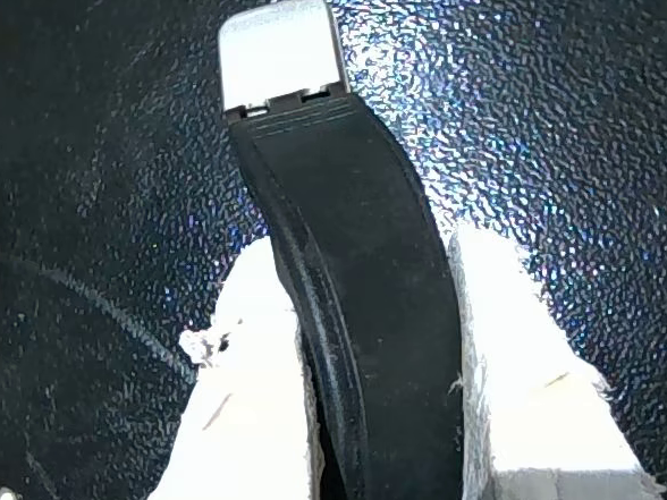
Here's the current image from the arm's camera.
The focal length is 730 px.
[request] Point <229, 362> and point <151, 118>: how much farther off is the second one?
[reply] About 57 mm.
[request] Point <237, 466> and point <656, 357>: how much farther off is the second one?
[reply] About 43 mm.
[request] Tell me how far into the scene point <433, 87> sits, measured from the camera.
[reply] Depth: 146 mm.
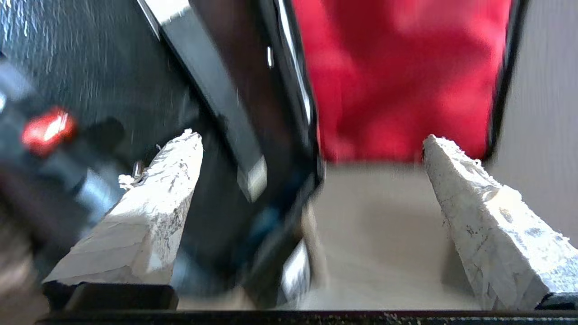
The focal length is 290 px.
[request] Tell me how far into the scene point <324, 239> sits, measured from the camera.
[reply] Depth: 612 mm.
